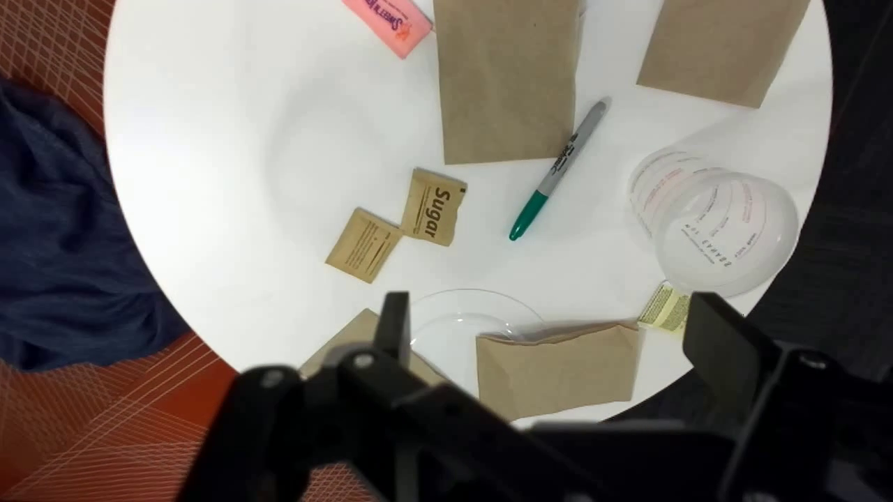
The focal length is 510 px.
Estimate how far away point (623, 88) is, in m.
0.404
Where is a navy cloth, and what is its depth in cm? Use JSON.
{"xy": [88, 312], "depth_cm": 75.7}
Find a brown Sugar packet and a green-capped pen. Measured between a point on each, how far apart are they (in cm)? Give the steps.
Brown Sugar packet: pixel (435, 197), depth ≈ 43.8 cm
Green-capped pen: pixel (559, 169), depth ≈ 42.2 cm
Gap in the image plane ≈ 10.5 cm
Depth gap = 43.8 − 42.2 = 1.6 cm
Distance = √(gap in the image plane² + depth gap²) = √(10.5² + 1.6²) = 10.6 cm
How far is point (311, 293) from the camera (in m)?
0.486
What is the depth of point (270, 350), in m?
0.515
